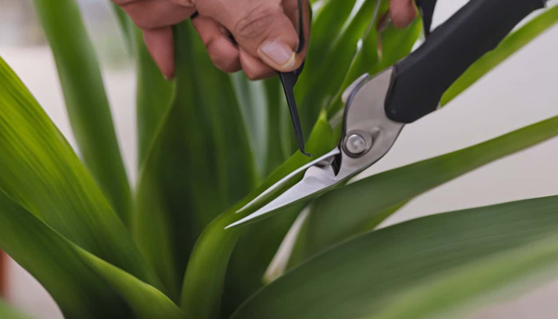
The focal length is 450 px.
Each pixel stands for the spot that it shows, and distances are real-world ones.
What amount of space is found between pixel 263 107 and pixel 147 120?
0.09m

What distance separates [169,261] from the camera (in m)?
0.29

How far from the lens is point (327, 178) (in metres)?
0.20

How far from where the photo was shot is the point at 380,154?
0.21 meters

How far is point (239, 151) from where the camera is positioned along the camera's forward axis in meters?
0.28

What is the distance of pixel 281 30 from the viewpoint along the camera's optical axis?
0.24 meters

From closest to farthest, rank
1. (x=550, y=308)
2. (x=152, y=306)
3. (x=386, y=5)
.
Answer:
(x=152, y=306)
(x=386, y=5)
(x=550, y=308)

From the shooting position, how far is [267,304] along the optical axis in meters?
0.22

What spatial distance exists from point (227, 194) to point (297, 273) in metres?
0.09

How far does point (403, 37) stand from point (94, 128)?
21 cm

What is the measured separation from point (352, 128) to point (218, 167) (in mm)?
107

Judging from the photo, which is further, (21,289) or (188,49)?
(21,289)

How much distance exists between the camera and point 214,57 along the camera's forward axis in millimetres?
270

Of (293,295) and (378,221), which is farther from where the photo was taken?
(378,221)

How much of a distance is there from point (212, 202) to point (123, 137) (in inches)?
9.8

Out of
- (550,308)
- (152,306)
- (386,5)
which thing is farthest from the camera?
(550,308)

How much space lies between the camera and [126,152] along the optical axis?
489mm

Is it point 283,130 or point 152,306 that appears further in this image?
point 283,130

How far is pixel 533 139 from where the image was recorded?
0.22 meters

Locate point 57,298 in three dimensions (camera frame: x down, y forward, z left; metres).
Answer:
(0.07, 0.23, 0.11)

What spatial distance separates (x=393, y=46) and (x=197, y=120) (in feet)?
0.43

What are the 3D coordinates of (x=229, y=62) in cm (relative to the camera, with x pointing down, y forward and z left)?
(-6, 27, 3)

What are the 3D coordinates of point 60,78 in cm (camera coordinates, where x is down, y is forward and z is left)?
(-5, 30, 14)
